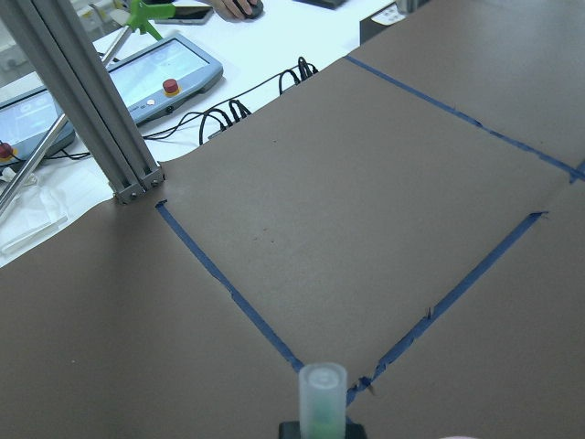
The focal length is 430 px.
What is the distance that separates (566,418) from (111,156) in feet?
1.75

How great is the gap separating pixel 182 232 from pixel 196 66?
0.51m

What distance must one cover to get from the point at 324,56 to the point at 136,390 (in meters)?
0.75

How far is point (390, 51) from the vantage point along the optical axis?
71.5cm

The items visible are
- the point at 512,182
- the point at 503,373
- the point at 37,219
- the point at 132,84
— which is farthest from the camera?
the point at 132,84

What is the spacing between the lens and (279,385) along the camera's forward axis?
0.40m

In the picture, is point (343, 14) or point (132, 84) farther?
point (343, 14)

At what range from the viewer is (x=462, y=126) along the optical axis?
0.58m

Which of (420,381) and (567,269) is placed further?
(567,269)

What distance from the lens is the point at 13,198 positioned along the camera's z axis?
0.73 meters

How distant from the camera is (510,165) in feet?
1.74

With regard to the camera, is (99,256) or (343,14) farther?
(343,14)

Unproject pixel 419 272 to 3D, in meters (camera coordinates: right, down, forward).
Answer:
(0.134, 0.053, 0.454)

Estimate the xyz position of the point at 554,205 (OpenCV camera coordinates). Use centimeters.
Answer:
(29.8, -1.9, 48.3)

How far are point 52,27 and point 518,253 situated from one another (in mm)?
520

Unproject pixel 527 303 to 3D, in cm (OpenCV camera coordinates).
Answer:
(23.1, 8.0, 41.7)

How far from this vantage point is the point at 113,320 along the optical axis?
18.30 inches

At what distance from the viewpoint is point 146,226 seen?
0.54 metres

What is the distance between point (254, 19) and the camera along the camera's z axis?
104.9 cm

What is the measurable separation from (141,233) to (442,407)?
0.39 meters

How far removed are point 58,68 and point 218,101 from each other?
0.46 meters

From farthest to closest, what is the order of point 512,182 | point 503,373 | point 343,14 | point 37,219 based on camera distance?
point 343,14, point 37,219, point 512,182, point 503,373

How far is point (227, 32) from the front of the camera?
102.9 centimetres
